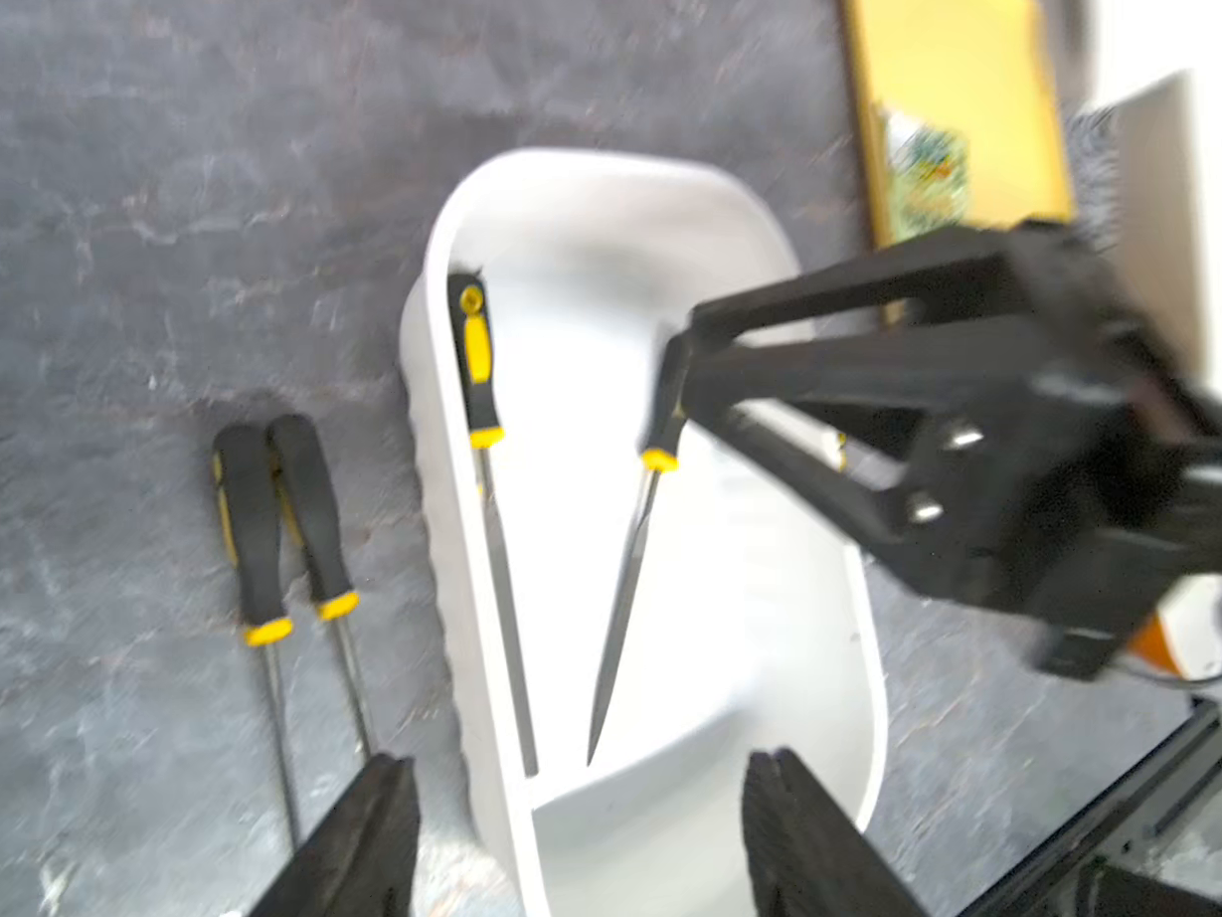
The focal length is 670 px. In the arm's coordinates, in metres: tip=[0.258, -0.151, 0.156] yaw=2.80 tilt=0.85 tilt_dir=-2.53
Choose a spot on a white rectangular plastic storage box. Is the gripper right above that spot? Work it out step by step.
White rectangular plastic storage box: pixel (602, 242)
Where the gripper would land: (326, 646)
Error right in the picture ~ 0.097 m
Error up in the picture ~ 0.147 m
Picture right, in the arm's axes = (cos(yaw), sin(yaw)) = (cos(2.80), sin(2.80)) = (-0.942, 0.335)
Picture up, in the arm's axes = (-sin(yaw), cos(yaw)) = (-0.335, -0.942)
Move = error right * picture right + error up * picture up = 0.097 * (-0.942, 0.335) + 0.147 * (-0.335, -0.942) = (-0.141, -0.106) m
Target = tip + move = (0.258, -0.151) + (-0.141, -0.106) = (0.117, -0.257) m
Distance to move = sqrt((-0.141)**2 + (-0.106)**2) = 0.176 m
Lined up (within 0.02 m)? 0.176 >= 0.02, so no
